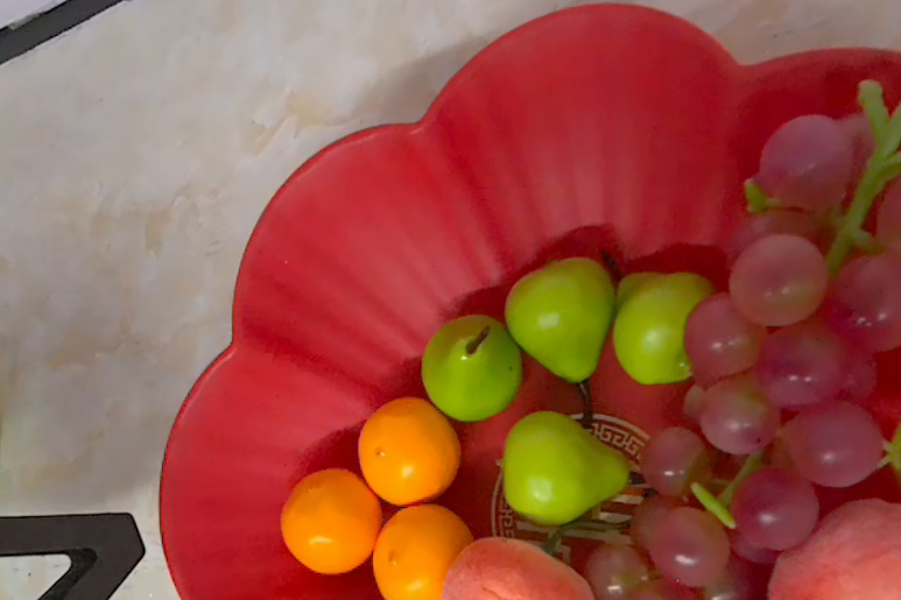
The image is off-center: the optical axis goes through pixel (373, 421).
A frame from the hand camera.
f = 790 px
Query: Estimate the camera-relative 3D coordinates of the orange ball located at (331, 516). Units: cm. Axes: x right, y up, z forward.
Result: -0.7, -3.3, 24.6
